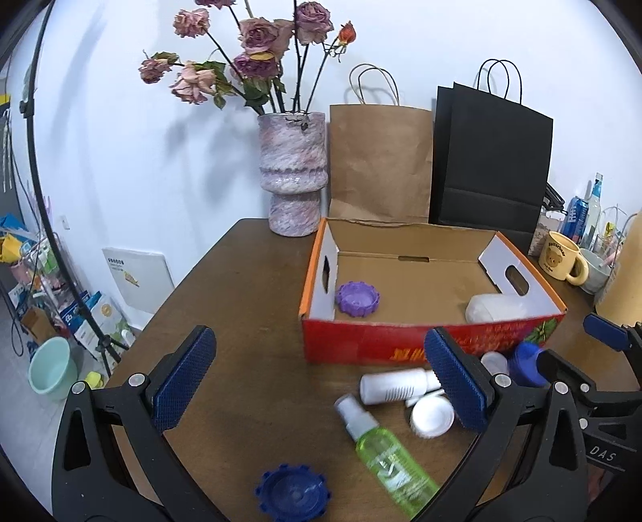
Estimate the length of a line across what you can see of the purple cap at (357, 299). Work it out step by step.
Real size ~ 5.5 cm
Edges: (335, 299), (379, 299)
Apparent size = 379 - 335 = 44 px
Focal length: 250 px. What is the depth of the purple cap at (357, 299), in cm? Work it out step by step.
Distance = focal length * real size / apparent size = 250 * 5.5 / 44 = 31.2 cm
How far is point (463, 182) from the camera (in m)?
0.382
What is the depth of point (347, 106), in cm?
41.0
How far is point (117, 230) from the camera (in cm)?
69.5
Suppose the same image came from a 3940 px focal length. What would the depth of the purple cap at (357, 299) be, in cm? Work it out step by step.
Distance = focal length * real size / apparent size = 3940 * 5.5 / 44 = 492.5 cm
